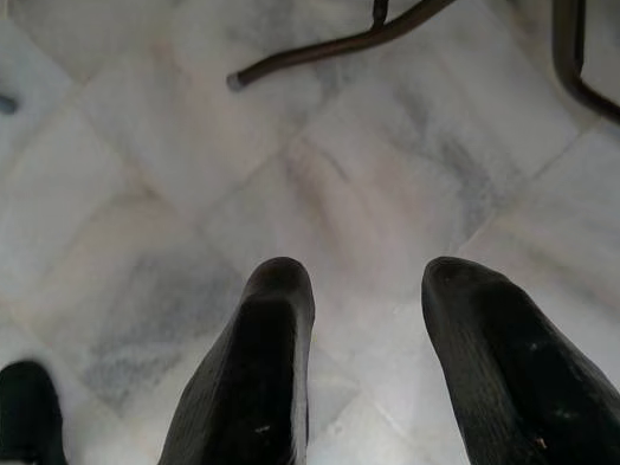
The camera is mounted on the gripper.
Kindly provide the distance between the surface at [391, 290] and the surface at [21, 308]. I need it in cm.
About 50.8 cm

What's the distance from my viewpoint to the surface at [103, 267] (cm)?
About 66.5 cm

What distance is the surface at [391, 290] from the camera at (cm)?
About 66.1 cm

